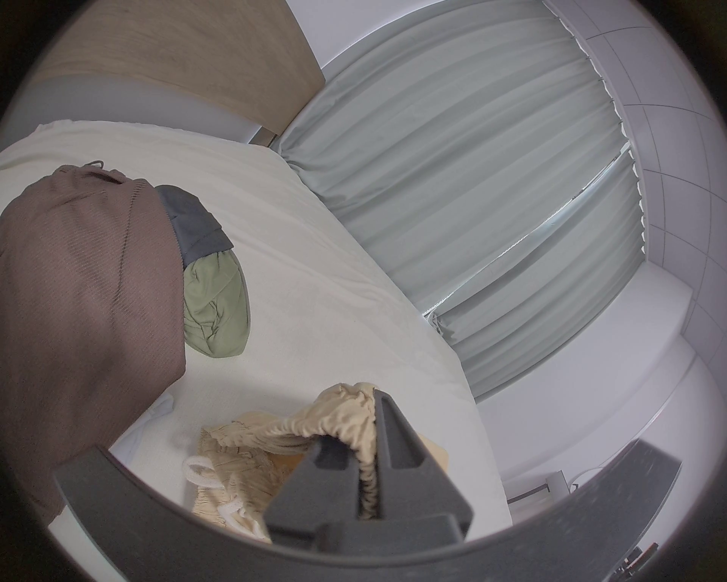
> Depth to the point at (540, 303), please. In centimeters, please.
~123.7 cm
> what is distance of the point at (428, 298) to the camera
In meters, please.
~1.293 m
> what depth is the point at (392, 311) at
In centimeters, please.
~83.0 cm
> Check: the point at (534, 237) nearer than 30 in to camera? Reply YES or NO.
NO
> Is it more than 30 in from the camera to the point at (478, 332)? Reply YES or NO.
YES
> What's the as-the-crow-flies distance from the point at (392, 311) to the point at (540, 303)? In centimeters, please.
~136.0 cm
